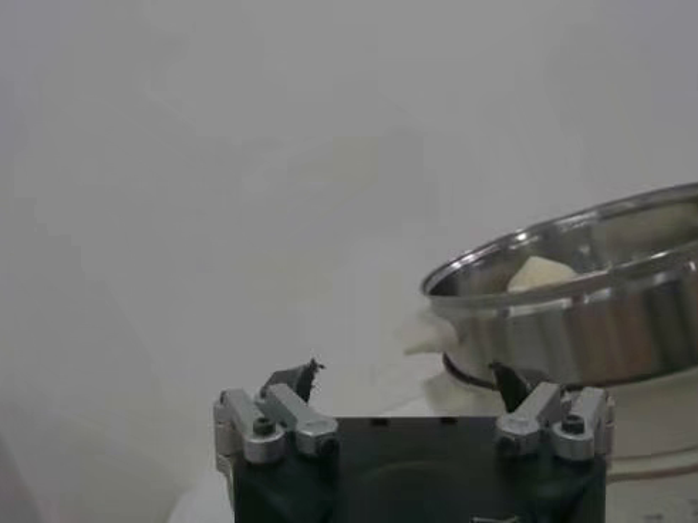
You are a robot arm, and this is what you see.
What's the camera depth reading for the spot at pixel <3, 172> (cm)? Leave out the unit. 65.2
The spot at pixel <499, 74> from the spot at pixel <600, 81>, distance (cm)? Leave out the unit. 16.2
Quick check: how far is the spot at pixel <3, 172> from the spot at pixel <620, 458> (cm)? Leave out the unit. 77.3
What's the distance between the spot at pixel <617, 495> and the spot at pixel <600, 199> (cm)? Leave out the unit. 53.8
Checking: how far is the spot at pixel <499, 74> from my camera right now (cm)? Leave out the unit. 68.1
What's the distance to the spot at pixel <600, 199> from the camera position (cm)? Leave out the unit. 71.0
Which is the closer of the two, the spot at pixel <260, 374> or the spot at pixel <617, 495>? spot at pixel <617, 495>
More than 20 cm between the camera and the spot at pixel <620, 458>? Yes.
